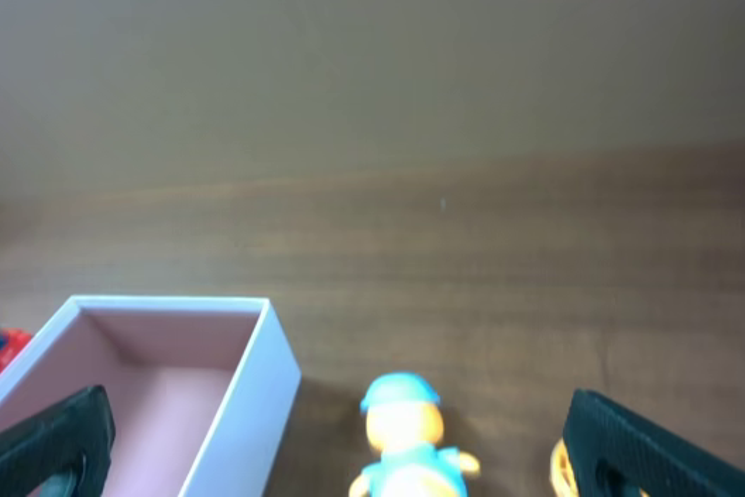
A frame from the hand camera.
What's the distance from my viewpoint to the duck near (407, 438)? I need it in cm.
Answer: Looks like 28.9 cm.
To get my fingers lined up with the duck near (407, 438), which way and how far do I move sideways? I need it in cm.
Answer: Something like 4.0 cm right.
